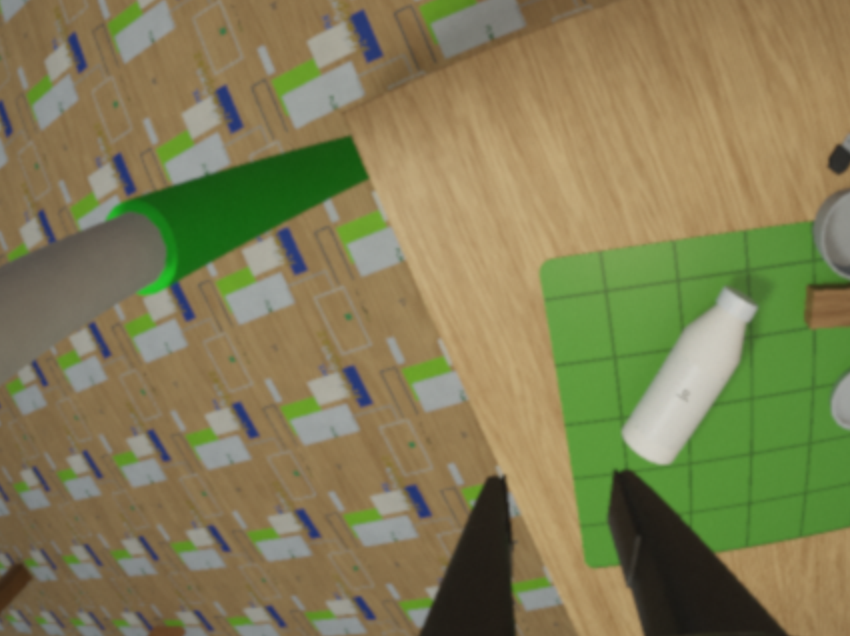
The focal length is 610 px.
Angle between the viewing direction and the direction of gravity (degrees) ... 25
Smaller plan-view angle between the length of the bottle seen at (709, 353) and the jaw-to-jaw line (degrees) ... 66
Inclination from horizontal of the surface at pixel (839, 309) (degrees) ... 0
